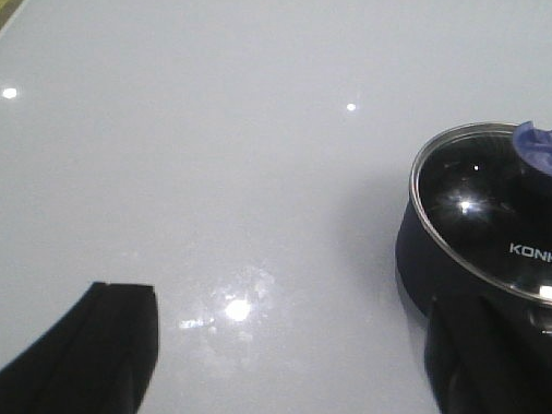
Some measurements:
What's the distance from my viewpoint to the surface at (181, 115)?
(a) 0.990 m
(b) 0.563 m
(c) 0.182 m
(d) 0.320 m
(b)
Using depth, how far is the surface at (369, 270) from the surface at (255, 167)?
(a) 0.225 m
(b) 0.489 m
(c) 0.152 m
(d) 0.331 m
(c)
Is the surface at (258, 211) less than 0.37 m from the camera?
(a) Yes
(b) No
(b)
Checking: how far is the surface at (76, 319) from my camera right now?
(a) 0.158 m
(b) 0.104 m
(b)
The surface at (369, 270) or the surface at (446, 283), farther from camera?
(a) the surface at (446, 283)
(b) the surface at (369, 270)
(b)
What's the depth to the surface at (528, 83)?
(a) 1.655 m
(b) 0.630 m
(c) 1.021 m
(b)
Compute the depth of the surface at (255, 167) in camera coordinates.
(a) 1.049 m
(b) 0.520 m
(b)
